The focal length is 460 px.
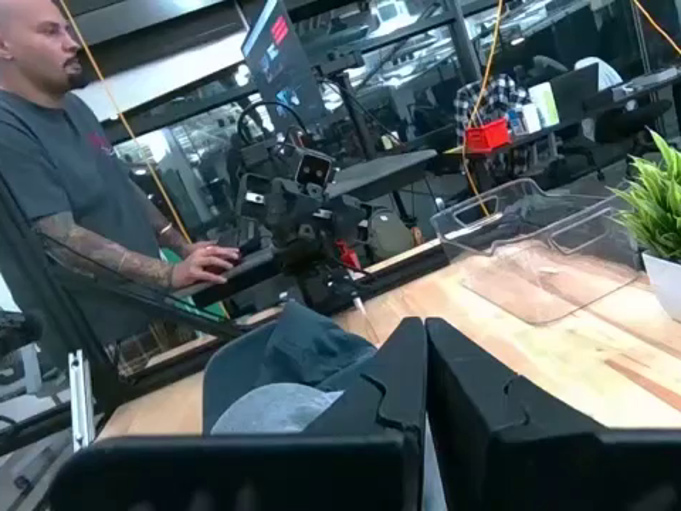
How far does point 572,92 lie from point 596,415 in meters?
2.38

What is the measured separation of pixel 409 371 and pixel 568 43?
13.469 feet

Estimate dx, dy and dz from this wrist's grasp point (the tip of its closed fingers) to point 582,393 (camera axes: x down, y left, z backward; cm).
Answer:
(9.4, -17.5, -24.9)

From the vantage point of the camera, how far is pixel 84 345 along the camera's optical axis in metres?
0.75

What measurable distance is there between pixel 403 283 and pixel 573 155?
2.49 meters

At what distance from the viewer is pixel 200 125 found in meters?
3.43

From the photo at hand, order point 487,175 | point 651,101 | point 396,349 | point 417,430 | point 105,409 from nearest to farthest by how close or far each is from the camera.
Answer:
point 417,430
point 396,349
point 105,409
point 487,175
point 651,101

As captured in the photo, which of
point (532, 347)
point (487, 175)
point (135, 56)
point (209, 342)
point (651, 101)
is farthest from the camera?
point (135, 56)

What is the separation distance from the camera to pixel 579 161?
2.76 meters

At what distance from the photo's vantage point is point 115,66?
10.766ft

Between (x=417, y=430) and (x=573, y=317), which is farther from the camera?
(x=573, y=317)

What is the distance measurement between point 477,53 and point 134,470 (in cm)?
377.7

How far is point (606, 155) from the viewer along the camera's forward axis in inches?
108.84

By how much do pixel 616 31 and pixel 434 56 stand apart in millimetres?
1475

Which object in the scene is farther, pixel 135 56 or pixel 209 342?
pixel 135 56

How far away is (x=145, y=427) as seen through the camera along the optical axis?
2.125ft

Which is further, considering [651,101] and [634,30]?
[634,30]

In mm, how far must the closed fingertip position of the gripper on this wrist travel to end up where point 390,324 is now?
542

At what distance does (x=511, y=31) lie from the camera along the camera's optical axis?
3.38 meters

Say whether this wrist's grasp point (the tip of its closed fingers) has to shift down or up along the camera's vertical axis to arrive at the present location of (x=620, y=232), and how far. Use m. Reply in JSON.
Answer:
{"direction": "up", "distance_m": 0.044}

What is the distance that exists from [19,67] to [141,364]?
1.868ft

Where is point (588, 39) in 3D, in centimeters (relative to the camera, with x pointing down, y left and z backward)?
(-167.8, -191.8, -339.3)

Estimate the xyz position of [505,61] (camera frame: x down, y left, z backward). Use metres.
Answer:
(-1.484, -1.270, -3.429)

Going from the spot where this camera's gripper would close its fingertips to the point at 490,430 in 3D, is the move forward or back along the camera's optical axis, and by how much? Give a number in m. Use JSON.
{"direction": "back", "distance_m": 0.048}

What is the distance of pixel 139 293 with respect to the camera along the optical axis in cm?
76.9

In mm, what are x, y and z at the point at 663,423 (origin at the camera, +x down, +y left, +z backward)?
(117, -224, -297)

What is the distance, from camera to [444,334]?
9.2 centimetres
